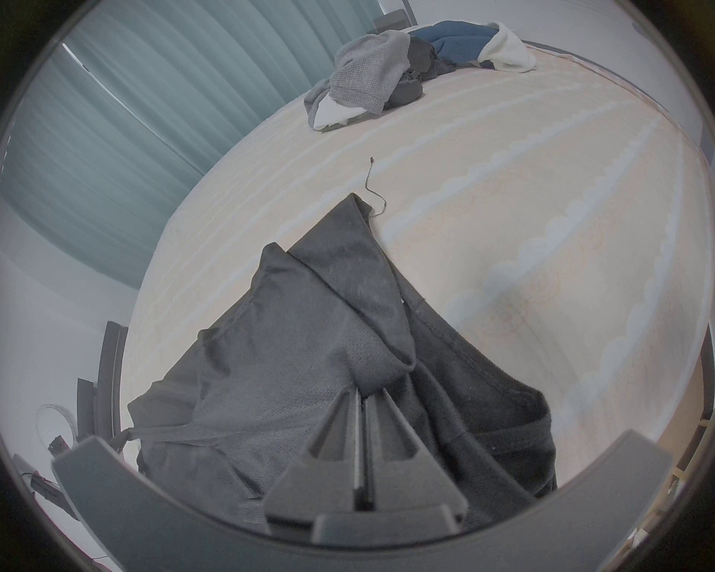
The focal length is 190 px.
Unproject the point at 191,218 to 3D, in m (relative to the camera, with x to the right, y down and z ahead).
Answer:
(-0.551, -0.227, 0.502)

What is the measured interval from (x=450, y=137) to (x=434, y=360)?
207 mm

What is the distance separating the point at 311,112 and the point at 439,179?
0.320 metres

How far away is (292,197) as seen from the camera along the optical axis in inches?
8.51

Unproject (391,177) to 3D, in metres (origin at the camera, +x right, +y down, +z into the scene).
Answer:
(0.032, -0.100, 0.161)

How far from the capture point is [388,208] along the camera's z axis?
147 millimetres

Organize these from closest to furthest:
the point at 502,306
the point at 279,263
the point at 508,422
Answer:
the point at 508,422 < the point at 502,306 < the point at 279,263

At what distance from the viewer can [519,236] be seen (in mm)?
96

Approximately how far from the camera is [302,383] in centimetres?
10.9

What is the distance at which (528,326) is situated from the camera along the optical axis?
0.078 m

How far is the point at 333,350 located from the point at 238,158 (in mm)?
780

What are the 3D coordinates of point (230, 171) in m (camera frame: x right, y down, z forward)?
(-0.418, -0.379, 0.509)

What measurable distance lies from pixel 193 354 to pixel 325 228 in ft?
0.638

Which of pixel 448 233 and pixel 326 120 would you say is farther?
pixel 326 120

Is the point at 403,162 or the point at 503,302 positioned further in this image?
the point at 403,162

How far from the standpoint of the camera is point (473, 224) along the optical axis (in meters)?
0.113

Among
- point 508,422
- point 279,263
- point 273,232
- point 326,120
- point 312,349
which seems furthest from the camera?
point 326,120

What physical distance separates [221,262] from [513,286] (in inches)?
12.45

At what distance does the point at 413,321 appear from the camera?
0.103 metres

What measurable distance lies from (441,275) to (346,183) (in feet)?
0.449

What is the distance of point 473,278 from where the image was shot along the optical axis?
0.101 m

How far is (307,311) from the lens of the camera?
129 mm
